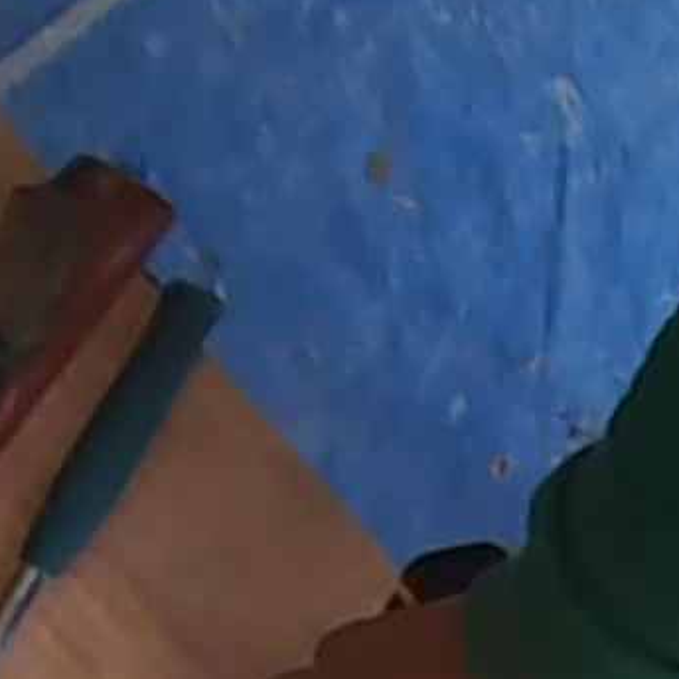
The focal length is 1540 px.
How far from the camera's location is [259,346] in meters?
1.284

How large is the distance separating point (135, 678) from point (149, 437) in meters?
0.093

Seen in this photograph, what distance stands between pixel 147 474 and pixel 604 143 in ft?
2.755

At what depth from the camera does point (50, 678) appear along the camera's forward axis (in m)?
0.596

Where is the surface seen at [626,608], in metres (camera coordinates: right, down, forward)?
(0.079, 0.074, 0.428)

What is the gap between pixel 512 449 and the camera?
1.193 metres

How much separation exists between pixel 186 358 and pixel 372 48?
794 mm

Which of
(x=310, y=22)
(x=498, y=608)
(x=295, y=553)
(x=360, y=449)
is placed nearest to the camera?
(x=498, y=608)

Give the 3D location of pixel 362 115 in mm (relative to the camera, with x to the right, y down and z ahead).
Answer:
(20, -196, 1335)

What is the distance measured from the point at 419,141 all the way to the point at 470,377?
0.724 feet

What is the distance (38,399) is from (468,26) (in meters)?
0.834

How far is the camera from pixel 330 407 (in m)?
1.255

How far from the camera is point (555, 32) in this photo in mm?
1357

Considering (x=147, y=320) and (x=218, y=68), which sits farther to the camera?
(x=218, y=68)

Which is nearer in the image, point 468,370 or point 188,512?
point 188,512

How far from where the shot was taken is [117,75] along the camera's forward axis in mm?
1377

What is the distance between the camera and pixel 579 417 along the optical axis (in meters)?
1.201

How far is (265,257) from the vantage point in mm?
1311

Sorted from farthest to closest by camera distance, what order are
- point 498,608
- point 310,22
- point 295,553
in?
point 310,22
point 295,553
point 498,608

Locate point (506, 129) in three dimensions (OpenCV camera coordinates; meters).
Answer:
(0.146, -0.184, 1.336)

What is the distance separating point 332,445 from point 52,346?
2.122 ft

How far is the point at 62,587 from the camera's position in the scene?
607 millimetres

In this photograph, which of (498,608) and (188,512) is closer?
(498,608)
